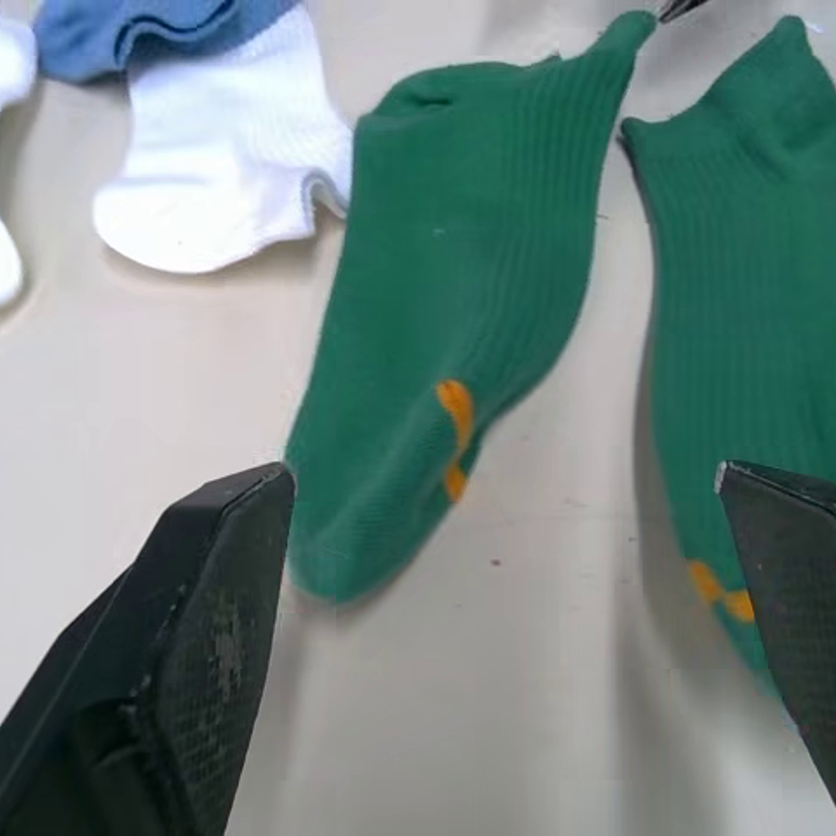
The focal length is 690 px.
[request] If you flipped this picture across its vertical axis, on which side of the knit at <89, 39> would the white sock at <241, 134> be: left or right?
[reply] left
[request] If your gaze crosses the photo side to side and lands on the white sock at <241, 134> earlier than the knit at <89, 39>, which edge is it heading toward, left or right?
[reply] left
